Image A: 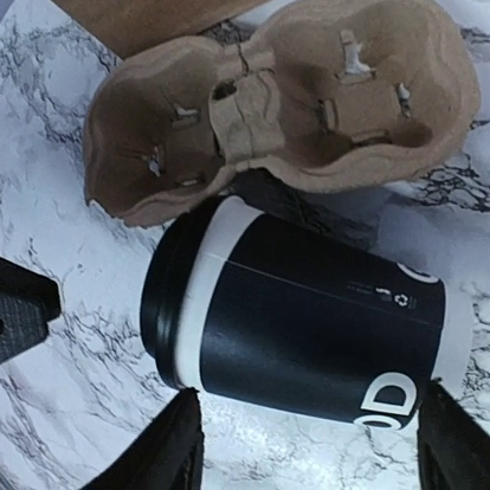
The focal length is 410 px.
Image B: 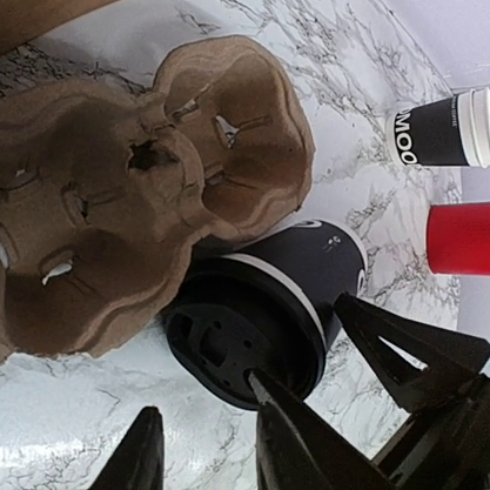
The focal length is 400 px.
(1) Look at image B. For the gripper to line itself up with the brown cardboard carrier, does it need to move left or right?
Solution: left
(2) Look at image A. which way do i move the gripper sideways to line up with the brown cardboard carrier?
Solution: right
